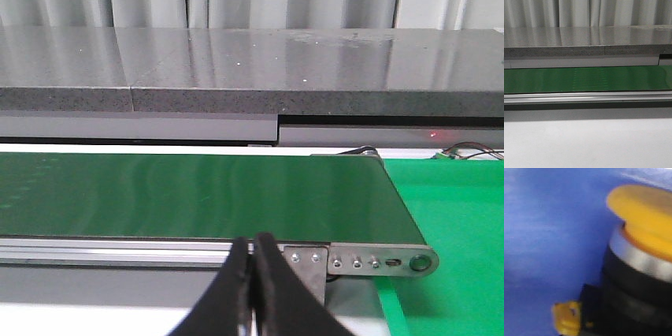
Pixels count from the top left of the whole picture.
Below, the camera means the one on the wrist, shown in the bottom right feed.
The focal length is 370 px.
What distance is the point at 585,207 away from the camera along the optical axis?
13.2 centimetres

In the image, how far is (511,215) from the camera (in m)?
0.133

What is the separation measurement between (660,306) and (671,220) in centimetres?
2.4

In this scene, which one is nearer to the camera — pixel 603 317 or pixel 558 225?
pixel 603 317

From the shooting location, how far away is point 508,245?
137 millimetres

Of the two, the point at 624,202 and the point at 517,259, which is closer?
the point at 624,202

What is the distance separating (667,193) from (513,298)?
70mm

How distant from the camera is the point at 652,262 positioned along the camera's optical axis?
10.1 cm

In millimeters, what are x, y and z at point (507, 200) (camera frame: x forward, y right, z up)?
(132, -29, 18)

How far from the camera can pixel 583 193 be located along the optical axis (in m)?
0.131

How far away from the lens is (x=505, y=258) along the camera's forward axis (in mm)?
138

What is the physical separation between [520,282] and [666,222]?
0.215ft

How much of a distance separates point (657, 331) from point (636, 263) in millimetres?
22

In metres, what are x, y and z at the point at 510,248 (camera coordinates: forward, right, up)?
(0.137, -0.029, 0.001)

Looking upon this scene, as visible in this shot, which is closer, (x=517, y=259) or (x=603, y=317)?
(x=603, y=317)

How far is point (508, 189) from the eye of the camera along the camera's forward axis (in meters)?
0.130

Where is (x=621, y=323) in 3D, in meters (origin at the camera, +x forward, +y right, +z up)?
(0.109, 0.009, -0.020)

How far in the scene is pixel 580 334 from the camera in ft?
0.347

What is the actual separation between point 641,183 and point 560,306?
5.0 cm

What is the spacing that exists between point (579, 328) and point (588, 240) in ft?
0.123

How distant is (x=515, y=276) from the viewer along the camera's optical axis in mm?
140
